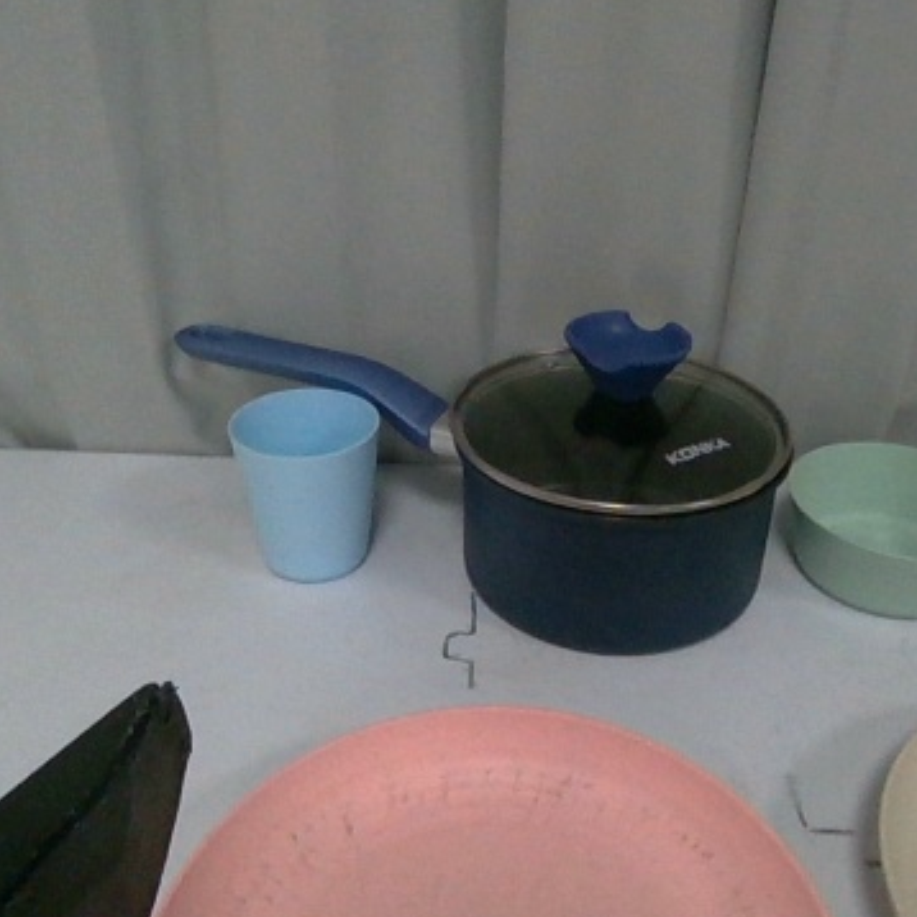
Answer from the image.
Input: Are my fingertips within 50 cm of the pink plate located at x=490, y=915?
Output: yes
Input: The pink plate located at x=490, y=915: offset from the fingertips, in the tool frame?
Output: 0.8 cm to the left, 25.7 cm down, 16.7 cm forward
